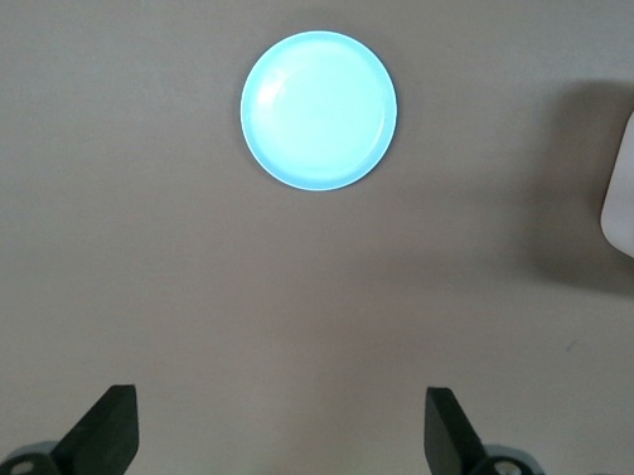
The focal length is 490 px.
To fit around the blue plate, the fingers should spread 0.18 metres.
